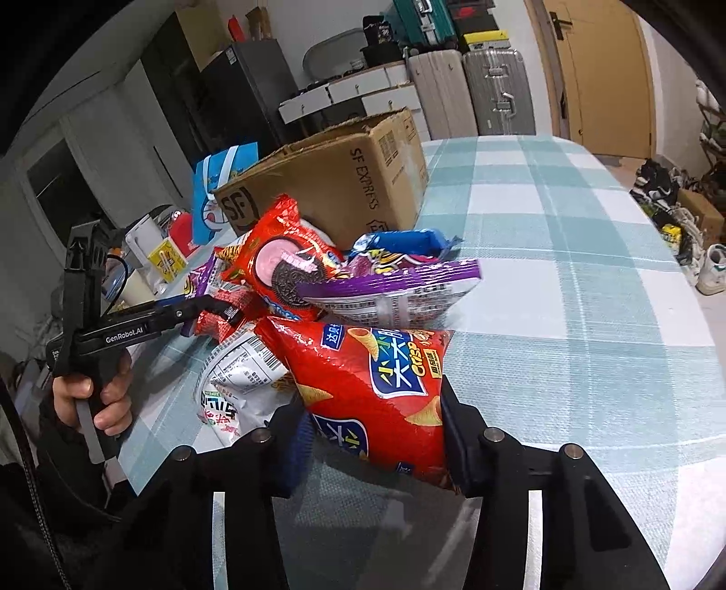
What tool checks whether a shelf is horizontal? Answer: A spirit level
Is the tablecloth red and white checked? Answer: No, the tablecloth is checked in light blue-green and white.
From the camera, how far is the surface at (x=555, y=378)? Answer: approx. 4.8 inches
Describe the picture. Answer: A black gripper holds a snack bag over a checked table with more snacks and a cardboard box, while a hand operates another gripper on the left.
How far from the camera would you say the surface at (x=501, y=397) is? Answer: approx. 5.0 inches
Which one is closer to the lens, the red Crisp chip bag located at (x=377, y=381) or the surface at (x=360, y=195), in this image? Answer: the red Crisp chip bag located at (x=377, y=381)
Please tell me the depth of the surface at (x=367, y=218) as seen from the camera. Answer: approx. 8.7 inches
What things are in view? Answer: In view are snack bags, a cardboard box, a checked tablecloth, black grippers, a hand, suitcases, shoes and a door.
